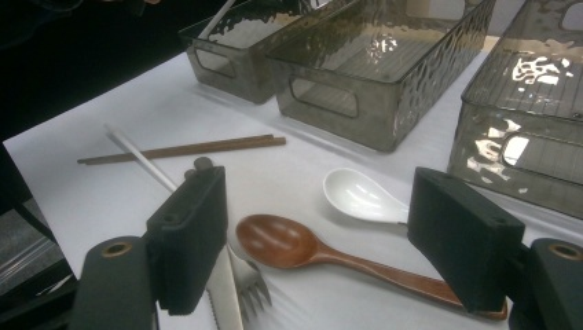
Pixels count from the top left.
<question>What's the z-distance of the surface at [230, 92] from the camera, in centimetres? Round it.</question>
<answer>42 centimetres</answer>
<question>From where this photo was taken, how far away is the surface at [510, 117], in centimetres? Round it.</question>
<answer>19 centimetres</answer>
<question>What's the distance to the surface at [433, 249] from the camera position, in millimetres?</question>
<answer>88 millimetres</answer>
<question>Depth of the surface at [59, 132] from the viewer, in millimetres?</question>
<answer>435 millimetres</answer>
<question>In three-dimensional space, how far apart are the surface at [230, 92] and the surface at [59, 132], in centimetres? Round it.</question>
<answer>26 centimetres</answer>
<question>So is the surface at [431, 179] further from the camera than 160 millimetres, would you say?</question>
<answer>No</answer>
